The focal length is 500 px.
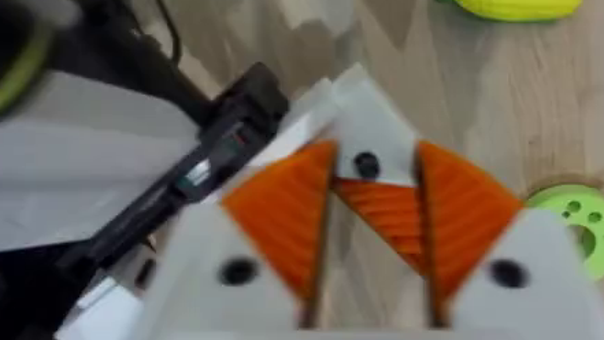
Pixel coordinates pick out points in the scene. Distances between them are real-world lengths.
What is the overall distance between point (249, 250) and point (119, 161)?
5.5 cm

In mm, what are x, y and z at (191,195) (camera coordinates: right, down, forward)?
(-38, 9, 180)

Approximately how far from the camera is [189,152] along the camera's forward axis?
174 mm

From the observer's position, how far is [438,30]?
32.3 centimetres

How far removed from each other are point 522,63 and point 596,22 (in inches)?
2.11

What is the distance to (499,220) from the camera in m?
0.131

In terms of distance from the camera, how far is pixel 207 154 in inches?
6.77

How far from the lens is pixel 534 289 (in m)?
0.107

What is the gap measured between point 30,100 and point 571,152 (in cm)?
34.2

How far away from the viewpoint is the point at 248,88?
175 mm

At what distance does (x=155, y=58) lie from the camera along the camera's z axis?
0.181 m

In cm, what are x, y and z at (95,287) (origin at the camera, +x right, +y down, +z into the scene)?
(-8.0, 4.6, 21.1)

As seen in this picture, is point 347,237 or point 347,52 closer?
point 347,52

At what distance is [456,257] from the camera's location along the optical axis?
0.120 metres

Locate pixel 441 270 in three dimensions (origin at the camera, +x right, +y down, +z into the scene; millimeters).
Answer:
(33, 24, 117)

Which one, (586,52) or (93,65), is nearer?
(93,65)

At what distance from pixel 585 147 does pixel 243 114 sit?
0.285 metres

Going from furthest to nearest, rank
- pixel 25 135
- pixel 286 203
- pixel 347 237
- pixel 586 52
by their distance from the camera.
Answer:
pixel 347 237 > pixel 586 52 > pixel 286 203 > pixel 25 135

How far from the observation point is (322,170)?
165mm

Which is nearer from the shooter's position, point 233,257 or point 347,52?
point 233,257

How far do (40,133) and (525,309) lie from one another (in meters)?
0.117

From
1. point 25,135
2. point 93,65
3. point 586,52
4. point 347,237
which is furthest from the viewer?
point 347,237

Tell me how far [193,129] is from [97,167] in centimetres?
3.5
